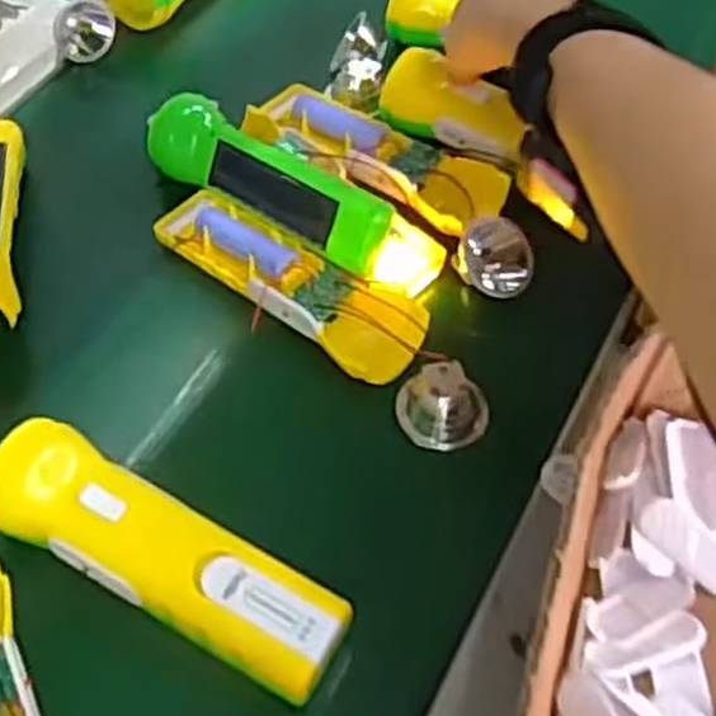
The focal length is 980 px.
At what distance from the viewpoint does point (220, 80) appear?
691 mm

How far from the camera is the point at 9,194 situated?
1.756ft

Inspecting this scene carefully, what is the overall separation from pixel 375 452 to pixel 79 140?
28.3 centimetres

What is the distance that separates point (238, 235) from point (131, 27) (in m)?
0.26

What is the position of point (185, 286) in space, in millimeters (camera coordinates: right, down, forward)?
(-94, -39, 526)

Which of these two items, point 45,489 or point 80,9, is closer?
point 45,489

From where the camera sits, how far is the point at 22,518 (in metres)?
0.42

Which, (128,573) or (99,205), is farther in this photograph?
(99,205)

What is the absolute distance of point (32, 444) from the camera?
1.373 ft

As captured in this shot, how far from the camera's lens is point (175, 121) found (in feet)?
1.84

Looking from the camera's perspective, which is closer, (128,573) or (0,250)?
(128,573)

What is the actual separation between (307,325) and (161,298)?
0.09 meters

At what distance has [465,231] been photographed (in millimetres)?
527

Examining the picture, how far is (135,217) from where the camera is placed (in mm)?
570

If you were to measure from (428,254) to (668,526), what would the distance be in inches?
7.46

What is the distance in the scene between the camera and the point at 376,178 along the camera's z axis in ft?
1.81

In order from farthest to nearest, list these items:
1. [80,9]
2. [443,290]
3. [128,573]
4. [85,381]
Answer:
[80,9] → [443,290] → [85,381] → [128,573]

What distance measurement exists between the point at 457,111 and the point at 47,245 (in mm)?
254

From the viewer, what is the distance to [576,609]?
1.322 feet

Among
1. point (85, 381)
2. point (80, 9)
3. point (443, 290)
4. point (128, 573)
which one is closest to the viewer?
point (128, 573)

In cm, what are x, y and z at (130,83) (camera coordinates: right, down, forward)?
(-16.0, -19.3, 66.6)

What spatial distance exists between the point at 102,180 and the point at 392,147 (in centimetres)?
18.2

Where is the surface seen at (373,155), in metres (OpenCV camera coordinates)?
(0.009, -0.118, 0.561)
